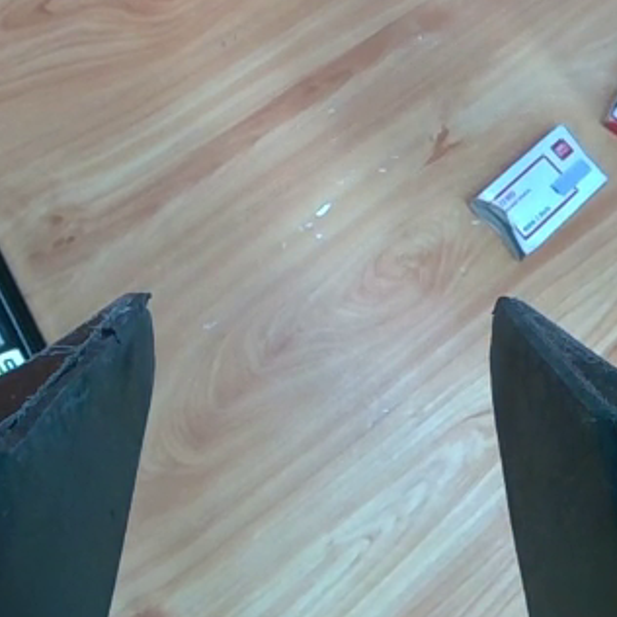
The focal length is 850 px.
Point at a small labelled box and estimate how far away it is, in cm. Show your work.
Position in the image: (528, 204)
Edges: (514, 164), (567, 219)
Apparent span = sqrt((567 - 514)^2 + (219 - 164)^2) = 76 px
Real span ≈ 3.9 cm
Distance from the camera = focal length * real span / apparent span = 850 * 3.9 / 76 = 43.6 cm
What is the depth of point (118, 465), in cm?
12.2
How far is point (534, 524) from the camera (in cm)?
11.7
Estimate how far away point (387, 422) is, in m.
0.39
